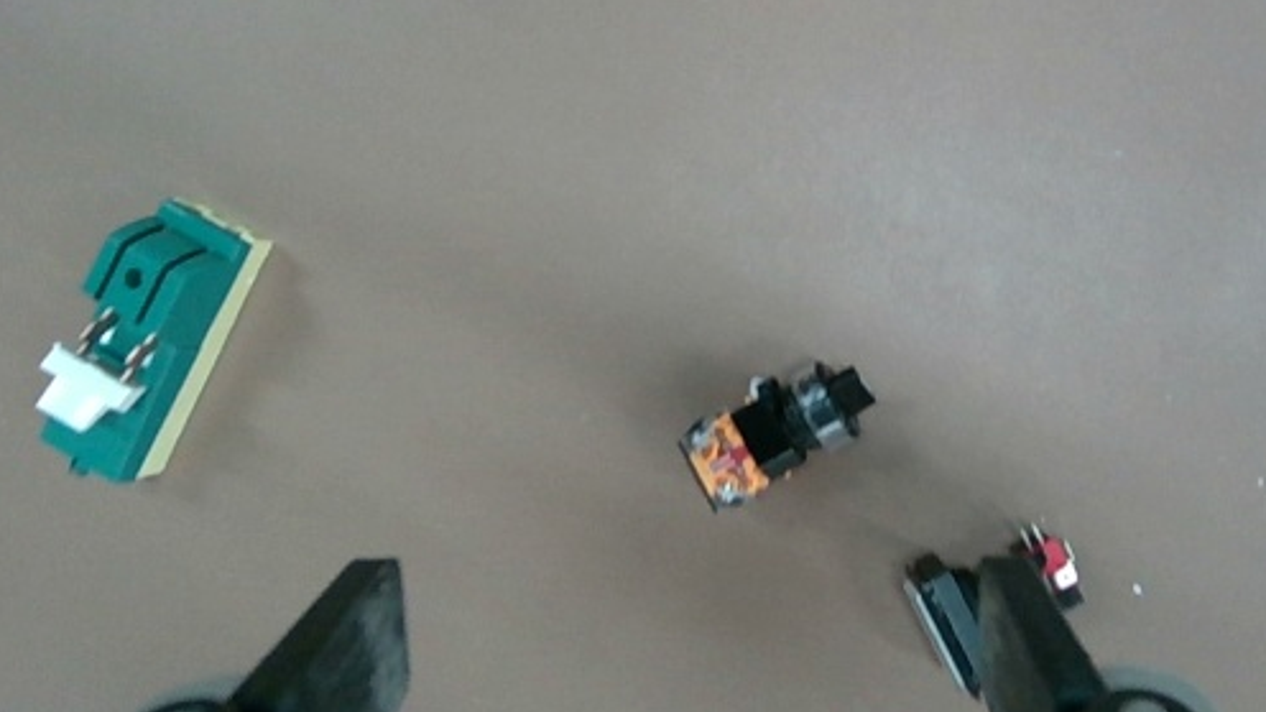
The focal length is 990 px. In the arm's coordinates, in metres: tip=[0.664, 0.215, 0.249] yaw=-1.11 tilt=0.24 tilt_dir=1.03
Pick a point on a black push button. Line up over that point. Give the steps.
Black push button: pixel (953, 621)
Where the gripper would land: (798, 434)
Error right in the picture ≈ 0.059 m
Error up in the picture ≈ -0.072 m
Picture right, in the arm's axes = (cos(yaw), sin(yaw)) = (cos(-1.11), sin(-1.11)) = (0.445, -0.896)
Picture up, in the arm's axes = (-sin(yaw), cos(yaw)) = (0.896, 0.445)
Move = error right * picture right + error up * picture up = 0.059 * (0.445, -0.896) + (-0.072) * (0.896, 0.445) = (-0.038, -0.085) m
Target = tip + move = (0.664, 0.215) + (-0.038, -0.085) = (0.626, 0.130) m
Distance to move = sqrt((-0.038)^2 + (-0.085)^2) = 0.093 m
Lined up before moving (within 0.02 m)? 0.093 >= 0.02, so no
